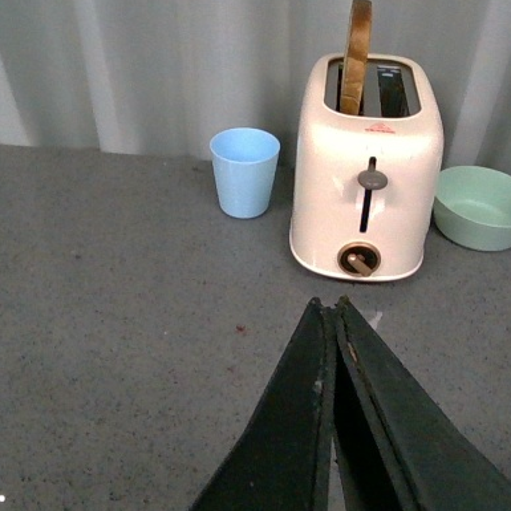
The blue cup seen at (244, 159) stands 3.3 in high.
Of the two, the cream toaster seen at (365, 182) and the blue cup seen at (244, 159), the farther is the blue cup.
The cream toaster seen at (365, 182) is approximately 4.9 in in width.
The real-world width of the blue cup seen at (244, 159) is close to 2.7 in.
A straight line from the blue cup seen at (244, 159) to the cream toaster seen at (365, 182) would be 9.4 in long.
